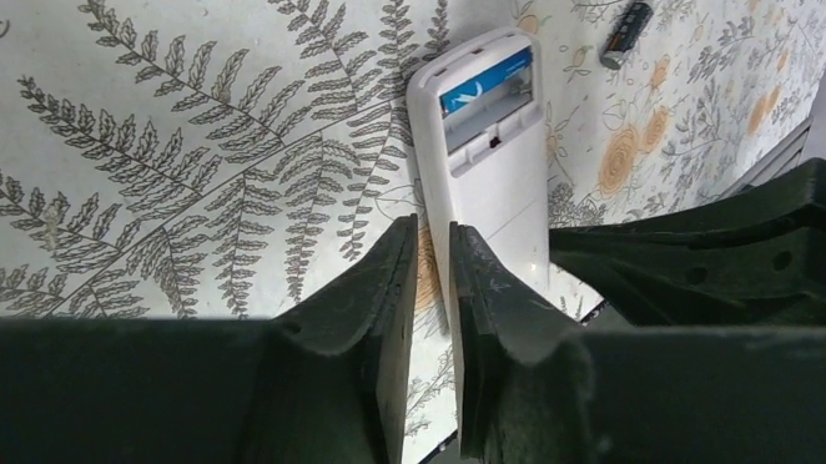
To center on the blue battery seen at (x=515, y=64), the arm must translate right.
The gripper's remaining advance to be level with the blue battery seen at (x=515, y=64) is 6.3 cm.
